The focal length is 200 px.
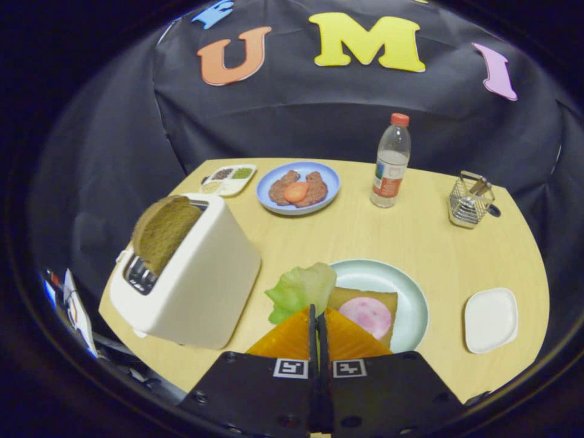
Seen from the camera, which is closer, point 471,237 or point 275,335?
point 275,335

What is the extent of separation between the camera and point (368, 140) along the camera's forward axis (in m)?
0.591

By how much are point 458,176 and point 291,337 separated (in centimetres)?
84.8

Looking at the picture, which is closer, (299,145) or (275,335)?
(275,335)

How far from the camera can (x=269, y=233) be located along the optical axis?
0.395 meters

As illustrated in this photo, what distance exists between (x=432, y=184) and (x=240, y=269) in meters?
0.529

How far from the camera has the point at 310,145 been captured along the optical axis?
0.672 meters

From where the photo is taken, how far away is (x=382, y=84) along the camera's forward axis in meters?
0.419

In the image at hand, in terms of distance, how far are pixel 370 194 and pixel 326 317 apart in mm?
377

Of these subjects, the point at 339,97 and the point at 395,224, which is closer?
the point at 395,224

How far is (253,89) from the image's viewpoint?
1.776ft

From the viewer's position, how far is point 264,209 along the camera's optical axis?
455 millimetres

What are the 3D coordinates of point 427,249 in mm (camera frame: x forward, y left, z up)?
(302, -253, -66)

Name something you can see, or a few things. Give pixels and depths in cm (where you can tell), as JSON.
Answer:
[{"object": "wire basket", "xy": [470, 201]}, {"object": "tomato slice", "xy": [297, 187], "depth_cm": 45.3}, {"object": "brown bread slice", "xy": [163, 231], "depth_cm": 18.3}, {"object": "pale green plate", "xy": [406, 283], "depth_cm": 24.0}, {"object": "water bottle", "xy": [391, 161]}, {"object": "leafy greens", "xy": [300, 291]}]

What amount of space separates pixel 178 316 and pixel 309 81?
72.8 cm

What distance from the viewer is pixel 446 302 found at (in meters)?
0.215

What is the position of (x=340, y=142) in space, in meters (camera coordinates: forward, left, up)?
(0.628, -0.164, 0.314)

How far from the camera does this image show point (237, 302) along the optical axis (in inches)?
10.11
